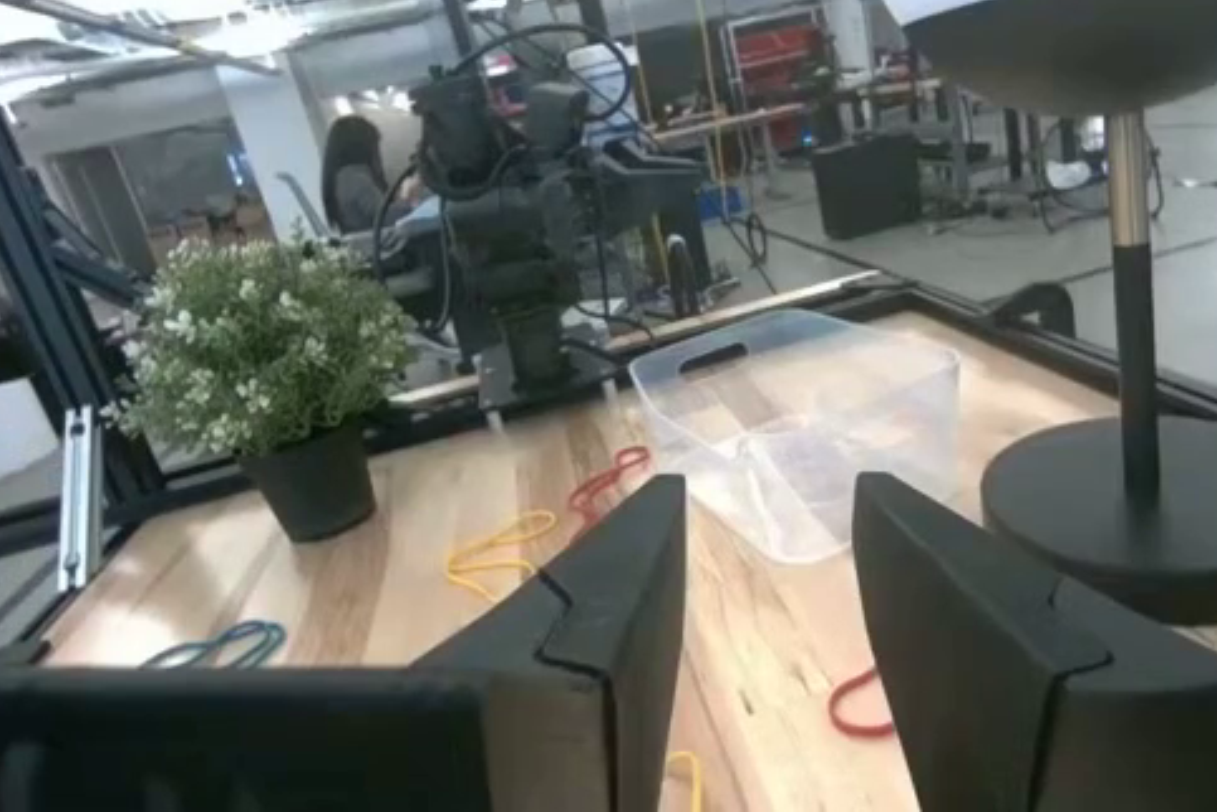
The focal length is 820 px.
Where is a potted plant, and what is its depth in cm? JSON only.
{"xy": [268, 341], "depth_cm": 51.0}
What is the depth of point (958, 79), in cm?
34.4
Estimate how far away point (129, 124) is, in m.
3.838
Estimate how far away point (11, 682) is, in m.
0.036
